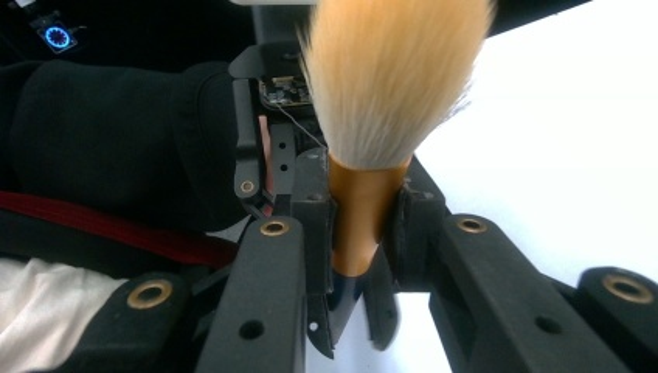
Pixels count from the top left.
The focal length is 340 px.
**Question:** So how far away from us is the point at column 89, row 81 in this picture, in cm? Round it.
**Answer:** I'd estimate 29 cm.

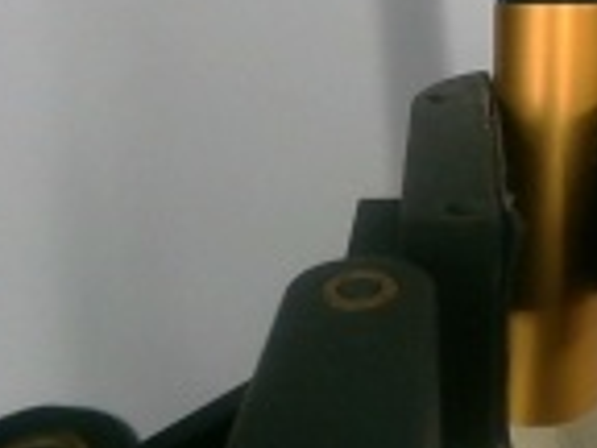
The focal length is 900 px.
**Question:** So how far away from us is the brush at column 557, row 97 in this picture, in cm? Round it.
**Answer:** I'd estimate 8 cm.

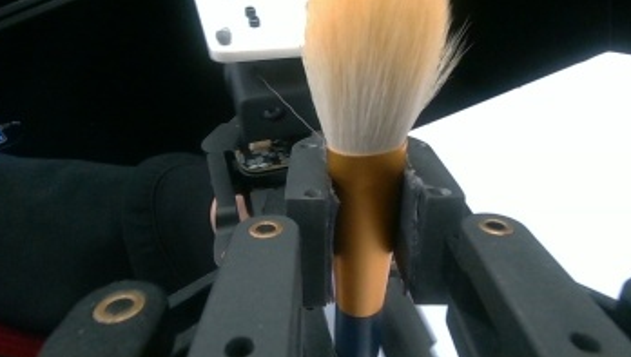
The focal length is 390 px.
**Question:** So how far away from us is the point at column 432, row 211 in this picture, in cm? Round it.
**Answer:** I'd estimate 8 cm.

